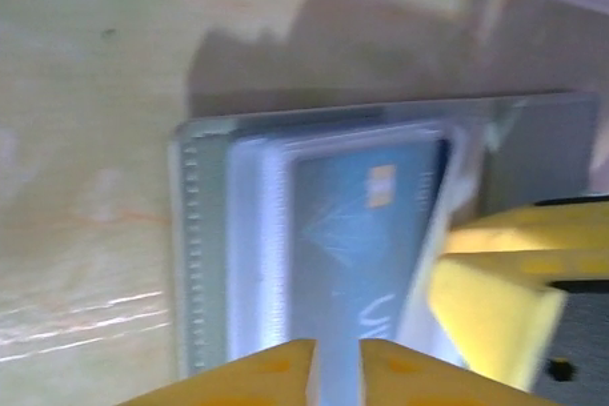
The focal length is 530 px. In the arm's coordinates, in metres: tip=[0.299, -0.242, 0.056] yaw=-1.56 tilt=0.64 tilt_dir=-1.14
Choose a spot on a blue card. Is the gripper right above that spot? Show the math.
Blue card: at (359, 236)
Going straight down, the gripper lands at: (259, 264)
Offset right in the image ~ 0.028 m
Offset up in the image ~ 0.001 m
Image right, in the arm's axes = (cos(yaw), sin(yaw)) = (cos(-1.56), sin(-1.56)) = (0.011, -1.000)
Image up, in the arm's axes = (-sin(yaw), cos(yaw)) = (1.000, 0.011)
Move = offset right * image right + offset up * image up = 0.028 * (0.011, -1.000) + 0.001 * (1.000, 0.011) = (0.001, -0.028) m
Goal = tip + move = (0.299, -0.242) + (0.001, -0.028) = (0.300, -0.270) m
Distance to move = sqrt(0.001**2 + (-0.028)**2) = 0.028 m
Lined up (within 0.02 m)? 0.028 >= 0.02, so no
